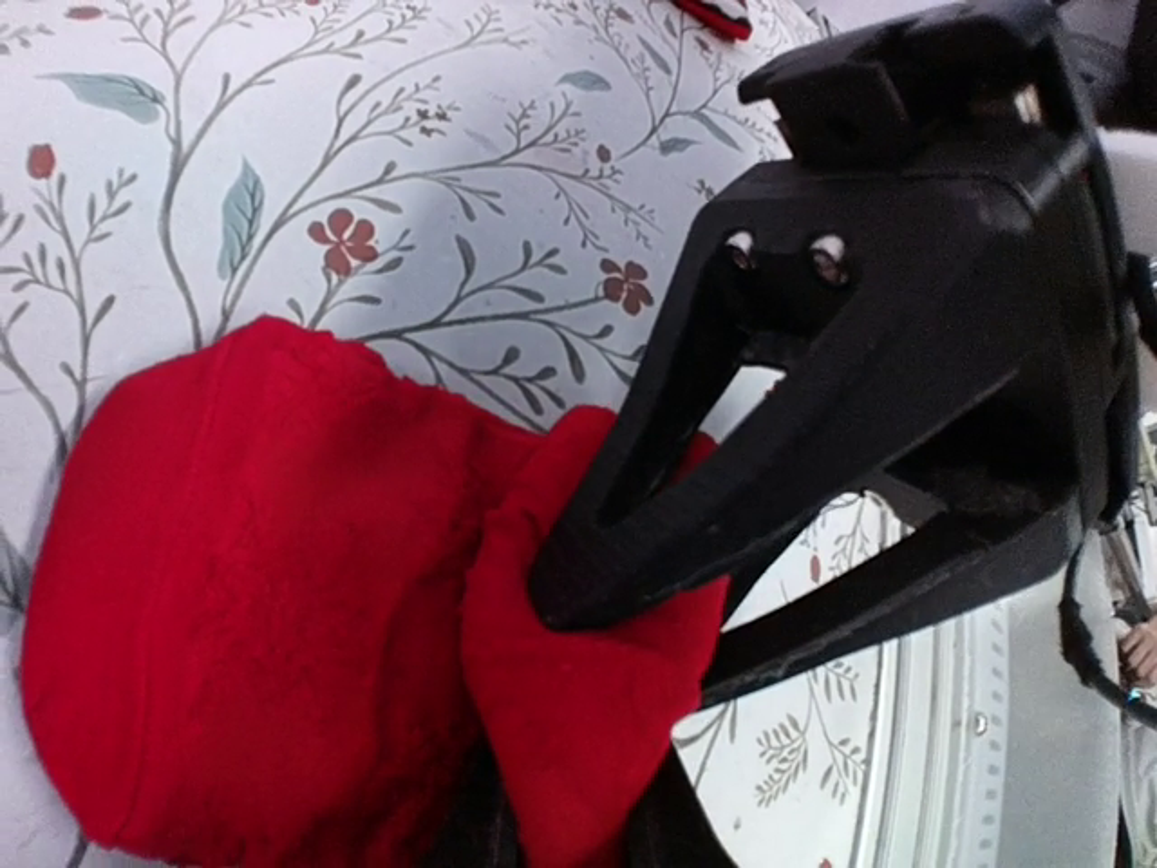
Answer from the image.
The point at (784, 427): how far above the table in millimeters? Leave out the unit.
62

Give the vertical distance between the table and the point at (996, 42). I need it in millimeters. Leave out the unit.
104

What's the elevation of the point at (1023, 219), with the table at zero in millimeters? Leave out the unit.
95

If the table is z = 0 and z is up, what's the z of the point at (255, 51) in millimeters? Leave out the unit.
0

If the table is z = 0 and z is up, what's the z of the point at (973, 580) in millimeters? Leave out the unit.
66

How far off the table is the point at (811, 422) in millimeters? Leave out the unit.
65

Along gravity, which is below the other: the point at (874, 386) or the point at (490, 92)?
point at (490, 92)

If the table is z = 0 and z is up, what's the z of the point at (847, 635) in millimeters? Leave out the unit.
49

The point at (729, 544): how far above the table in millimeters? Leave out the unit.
51

